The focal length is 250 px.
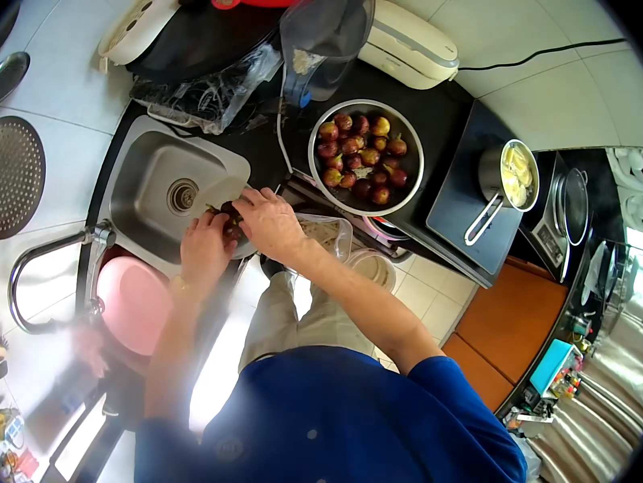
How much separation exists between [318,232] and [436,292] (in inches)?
37.28

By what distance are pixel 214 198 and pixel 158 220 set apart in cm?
30.0

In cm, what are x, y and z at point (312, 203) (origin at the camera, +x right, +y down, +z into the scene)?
(-4.4, -18.9, 124.1)

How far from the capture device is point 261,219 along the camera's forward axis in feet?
1.22

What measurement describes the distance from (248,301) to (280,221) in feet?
3.22

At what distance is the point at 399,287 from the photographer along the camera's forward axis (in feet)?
4.87

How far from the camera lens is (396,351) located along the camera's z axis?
1.146 ft

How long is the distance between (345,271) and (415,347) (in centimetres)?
15.7

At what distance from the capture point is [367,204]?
0.51 meters

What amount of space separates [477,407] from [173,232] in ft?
2.53

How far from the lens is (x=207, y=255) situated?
366mm

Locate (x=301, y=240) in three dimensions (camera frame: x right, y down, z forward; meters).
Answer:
(-0.031, -0.002, 0.386)

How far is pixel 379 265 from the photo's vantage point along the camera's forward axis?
1.45 m

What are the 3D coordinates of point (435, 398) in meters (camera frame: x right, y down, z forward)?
(0.130, 0.173, 0.213)

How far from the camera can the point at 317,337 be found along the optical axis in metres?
0.57

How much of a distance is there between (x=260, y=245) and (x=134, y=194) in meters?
0.51

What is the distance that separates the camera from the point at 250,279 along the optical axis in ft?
4.31

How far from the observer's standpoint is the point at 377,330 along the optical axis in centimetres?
36.1
